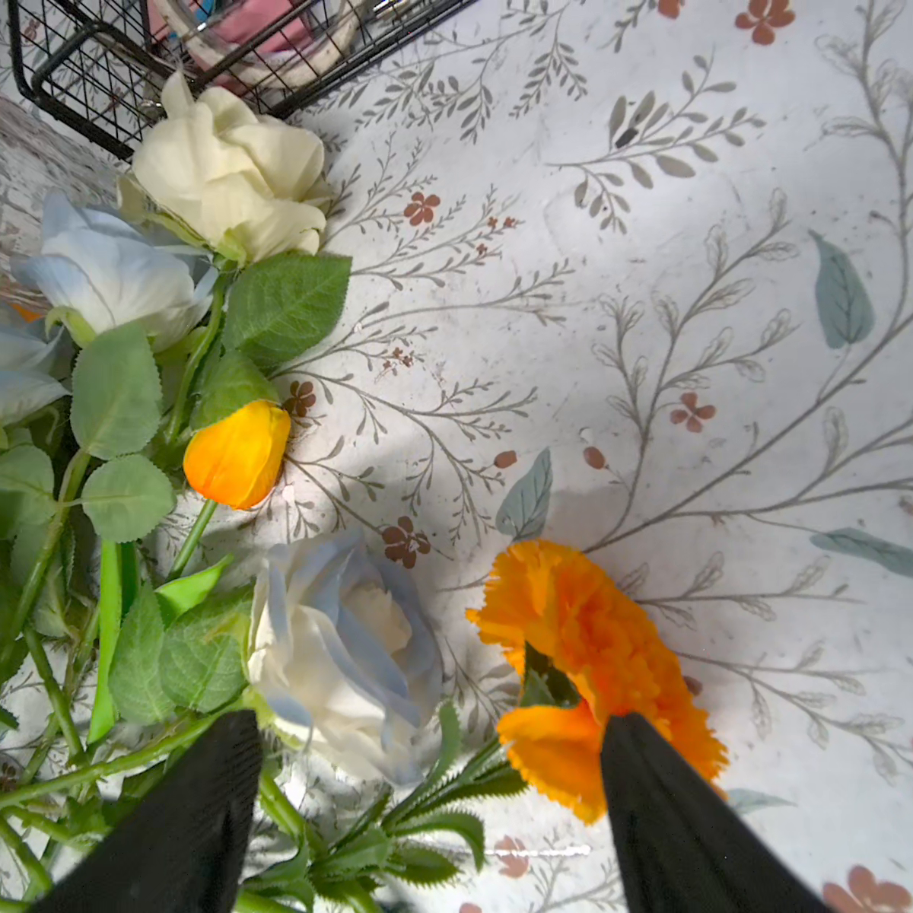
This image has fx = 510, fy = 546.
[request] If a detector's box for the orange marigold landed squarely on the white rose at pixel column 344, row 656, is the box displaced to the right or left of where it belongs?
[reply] left
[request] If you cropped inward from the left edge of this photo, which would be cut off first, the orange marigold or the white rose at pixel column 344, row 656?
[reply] the white rose
